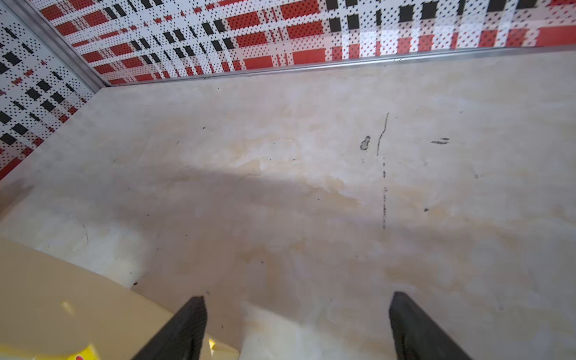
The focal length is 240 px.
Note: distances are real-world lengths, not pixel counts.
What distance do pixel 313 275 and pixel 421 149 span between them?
163 mm

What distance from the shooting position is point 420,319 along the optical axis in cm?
7.7

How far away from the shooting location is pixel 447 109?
0.262 meters

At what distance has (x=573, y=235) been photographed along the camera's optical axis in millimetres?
165

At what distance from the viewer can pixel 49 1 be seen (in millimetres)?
540

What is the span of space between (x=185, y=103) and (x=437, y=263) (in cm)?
46.9

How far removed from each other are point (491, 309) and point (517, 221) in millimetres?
71

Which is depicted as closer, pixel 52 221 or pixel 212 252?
pixel 212 252

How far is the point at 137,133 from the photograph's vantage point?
45.7 centimetres

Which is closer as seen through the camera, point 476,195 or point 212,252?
point 476,195

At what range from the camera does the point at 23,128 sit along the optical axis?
1.943 feet

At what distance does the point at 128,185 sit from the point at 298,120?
0.904ft

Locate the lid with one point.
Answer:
(25, 299)

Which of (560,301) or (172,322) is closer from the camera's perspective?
(172,322)

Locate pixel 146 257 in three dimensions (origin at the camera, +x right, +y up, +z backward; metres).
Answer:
(-0.161, -0.082, -0.279)

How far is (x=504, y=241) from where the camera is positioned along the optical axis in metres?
0.177

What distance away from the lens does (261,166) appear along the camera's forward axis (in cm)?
30.5

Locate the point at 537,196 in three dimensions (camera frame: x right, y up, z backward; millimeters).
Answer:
(203, -12, -187)
